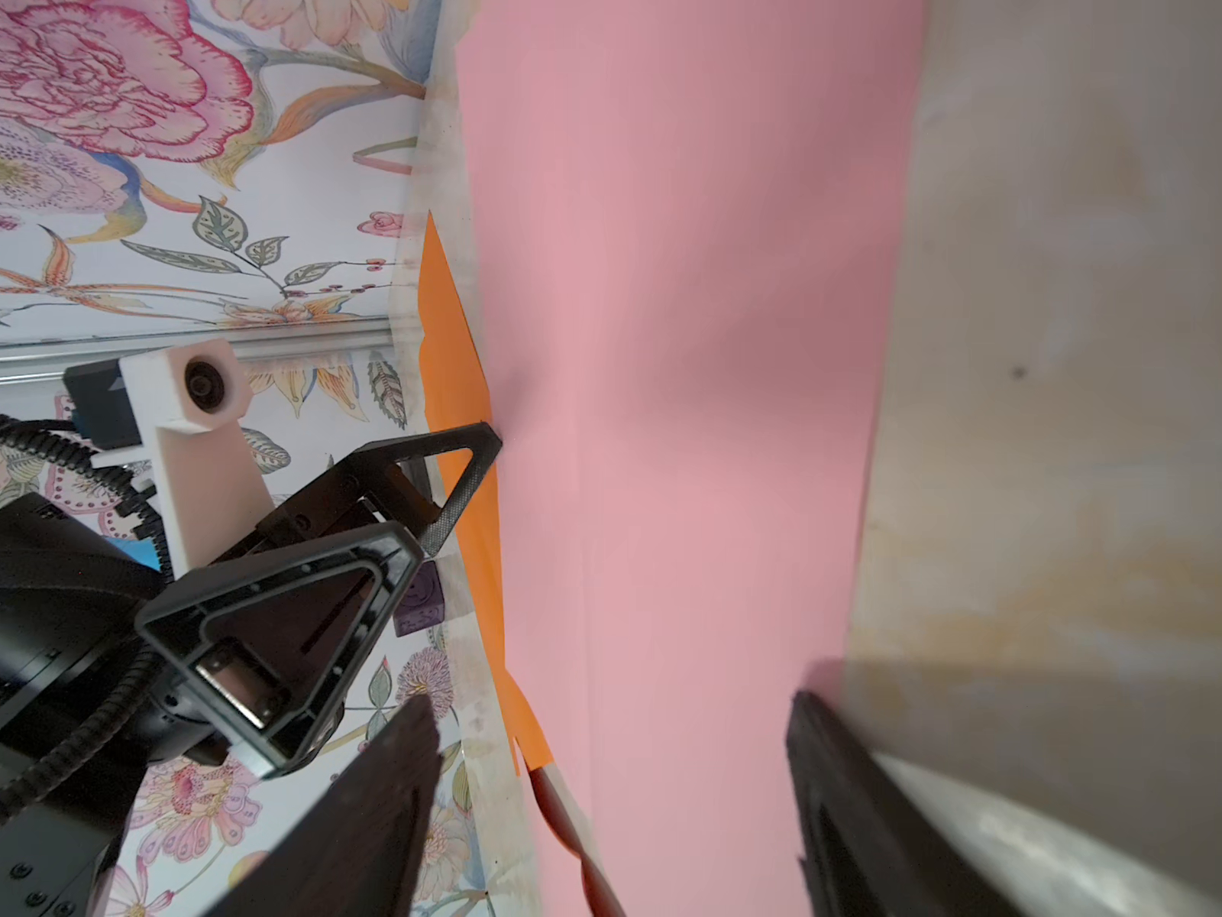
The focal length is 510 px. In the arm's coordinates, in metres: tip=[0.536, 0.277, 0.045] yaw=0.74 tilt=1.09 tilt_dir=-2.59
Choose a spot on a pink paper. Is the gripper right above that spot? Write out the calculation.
Pink paper: at (686, 138)
Going straight down, the gripper lands at: (738, 678)
Gap right in the picture ≈ -0.020 m
Gap up in the picture ≈ 0.098 m
Picture right, in the arm's axes = (cos(yaw), sin(yaw)) = (cos(0.74), sin(0.74)) = (0.738, 0.674)
Picture up, in the arm's axes = (-sin(yaw), cos(yaw)) = (-0.674, 0.738)
Move = gap right × picture right + gap up × picture up = -0.020 × (0.738, 0.674) + 0.098 × (-0.674, 0.738) = (-0.081, 0.059) m
New position = tip + move = (0.536, 0.277) + (-0.081, 0.059) = (0.455, 0.336) m
Length of the move = √((-0.081)² + 0.059²) = 0.100 m
Lined up (within 0.02 m)? 0.100 ≥ 0.02, so no
